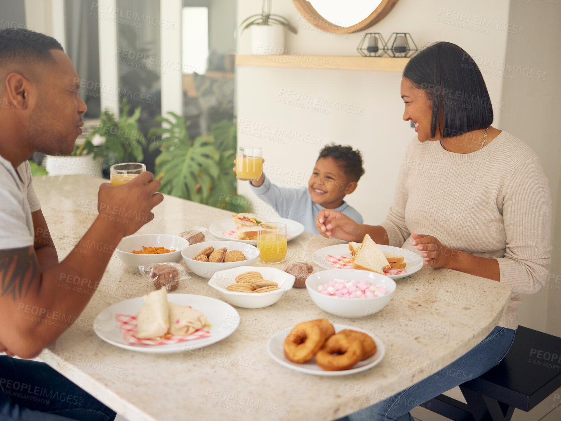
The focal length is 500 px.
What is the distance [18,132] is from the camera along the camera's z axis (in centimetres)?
110

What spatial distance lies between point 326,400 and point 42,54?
3.06 ft

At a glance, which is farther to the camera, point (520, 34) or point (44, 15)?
point (44, 15)

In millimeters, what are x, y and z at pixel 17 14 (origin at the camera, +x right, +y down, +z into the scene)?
(-2520, -1882, 4750)

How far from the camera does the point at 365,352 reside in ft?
3.13

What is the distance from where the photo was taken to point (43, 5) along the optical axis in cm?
499

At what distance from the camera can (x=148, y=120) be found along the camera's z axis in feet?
15.5

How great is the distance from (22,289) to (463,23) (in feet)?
7.18

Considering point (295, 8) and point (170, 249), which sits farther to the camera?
point (295, 8)

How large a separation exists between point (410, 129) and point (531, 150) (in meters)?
0.99

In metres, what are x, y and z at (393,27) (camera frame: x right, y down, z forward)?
(0.57, -0.93, 2.57)

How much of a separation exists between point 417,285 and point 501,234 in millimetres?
520

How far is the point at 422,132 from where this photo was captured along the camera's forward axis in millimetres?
1823

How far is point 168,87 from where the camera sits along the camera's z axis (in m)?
4.54

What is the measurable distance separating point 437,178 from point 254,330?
1.06 meters

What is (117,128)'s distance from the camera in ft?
14.4

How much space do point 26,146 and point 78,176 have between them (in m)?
1.50

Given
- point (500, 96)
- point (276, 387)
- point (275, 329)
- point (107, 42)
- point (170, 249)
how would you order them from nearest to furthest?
point (276, 387)
point (275, 329)
point (170, 249)
point (500, 96)
point (107, 42)

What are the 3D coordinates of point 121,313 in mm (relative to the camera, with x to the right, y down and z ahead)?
(-359, 232, 1125)

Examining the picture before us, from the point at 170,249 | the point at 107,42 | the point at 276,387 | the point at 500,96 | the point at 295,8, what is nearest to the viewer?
the point at 276,387

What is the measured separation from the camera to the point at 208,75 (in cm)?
422

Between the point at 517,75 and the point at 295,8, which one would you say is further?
the point at 295,8

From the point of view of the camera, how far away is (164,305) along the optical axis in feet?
3.39
